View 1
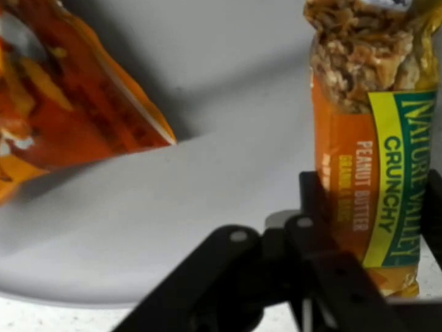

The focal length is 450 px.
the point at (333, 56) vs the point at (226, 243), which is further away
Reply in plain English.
Looks like the point at (333, 56).
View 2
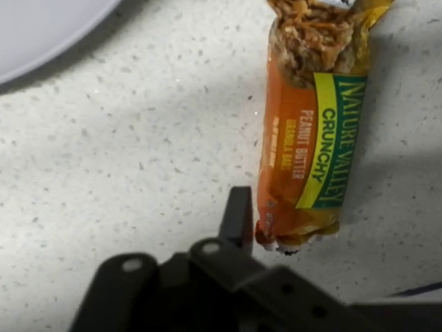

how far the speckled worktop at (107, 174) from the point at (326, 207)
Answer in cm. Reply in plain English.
Around 10.2cm.
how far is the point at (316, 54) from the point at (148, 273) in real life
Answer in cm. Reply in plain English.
I'd say 10.4cm.
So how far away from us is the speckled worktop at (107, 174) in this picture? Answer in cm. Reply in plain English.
21.9cm, roughly.
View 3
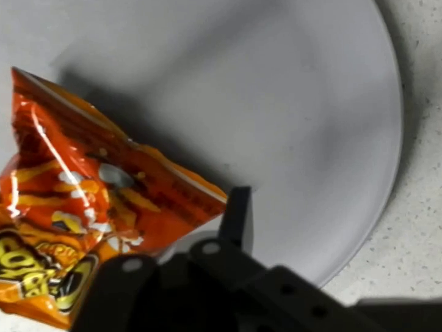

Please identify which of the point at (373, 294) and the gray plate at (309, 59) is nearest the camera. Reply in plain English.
Looks like the gray plate at (309, 59).
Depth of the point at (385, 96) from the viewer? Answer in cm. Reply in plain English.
Around 22.0cm.
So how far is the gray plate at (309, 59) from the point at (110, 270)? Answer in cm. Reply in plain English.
~14.9cm
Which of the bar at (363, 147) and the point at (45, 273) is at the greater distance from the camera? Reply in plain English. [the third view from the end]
the point at (45, 273)
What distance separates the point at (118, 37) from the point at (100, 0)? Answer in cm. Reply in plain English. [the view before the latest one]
approx 2.0cm
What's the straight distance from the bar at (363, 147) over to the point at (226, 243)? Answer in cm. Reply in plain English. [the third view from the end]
5.9cm or so.
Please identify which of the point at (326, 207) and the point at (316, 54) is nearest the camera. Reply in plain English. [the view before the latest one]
The point at (316, 54) is closer to the camera.
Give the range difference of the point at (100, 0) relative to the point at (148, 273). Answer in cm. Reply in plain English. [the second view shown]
The point at (100, 0) sits 6.0cm further back.
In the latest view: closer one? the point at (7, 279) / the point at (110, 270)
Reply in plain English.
Going with the point at (110, 270).
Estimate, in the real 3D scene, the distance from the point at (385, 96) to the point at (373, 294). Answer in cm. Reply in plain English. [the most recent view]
Just about 13.7cm.
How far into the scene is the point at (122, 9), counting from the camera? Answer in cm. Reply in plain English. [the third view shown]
Its depth is about 21.7cm.
